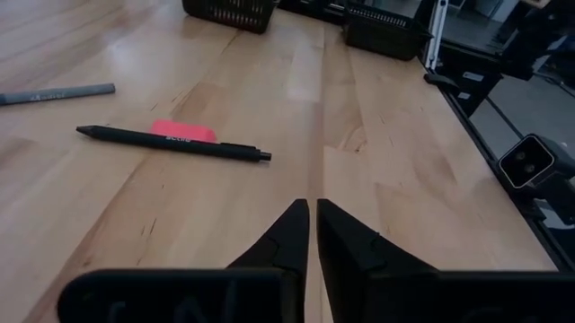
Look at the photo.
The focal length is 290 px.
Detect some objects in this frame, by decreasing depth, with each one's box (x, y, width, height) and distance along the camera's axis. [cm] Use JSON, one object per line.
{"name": "black plastic basket", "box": [343, 2, 89, 59], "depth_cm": 50.1}
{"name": "black camera", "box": [498, 134, 77, 90], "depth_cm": 26.7}
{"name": "pink eraser", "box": [151, 119, 66, 24], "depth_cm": 23.6}
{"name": "gray marker", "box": [0, 83, 116, 23], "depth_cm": 23.4}
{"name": "black pen", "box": [76, 126, 195, 36], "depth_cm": 23.3}

